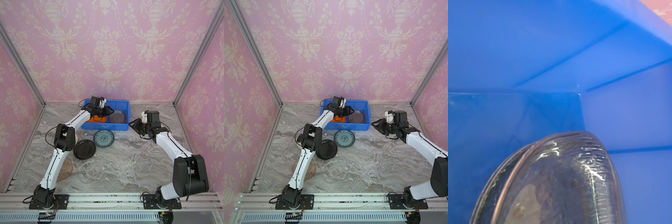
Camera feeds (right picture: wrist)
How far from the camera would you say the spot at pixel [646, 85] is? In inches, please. 6.7 inches
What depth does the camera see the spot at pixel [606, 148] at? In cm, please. 19.3 centimetres
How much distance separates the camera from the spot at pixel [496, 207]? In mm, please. 85 millimetres
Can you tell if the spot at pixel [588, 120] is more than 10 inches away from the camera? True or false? false
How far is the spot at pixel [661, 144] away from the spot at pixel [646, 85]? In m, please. 0.044 metres
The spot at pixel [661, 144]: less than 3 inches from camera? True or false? false
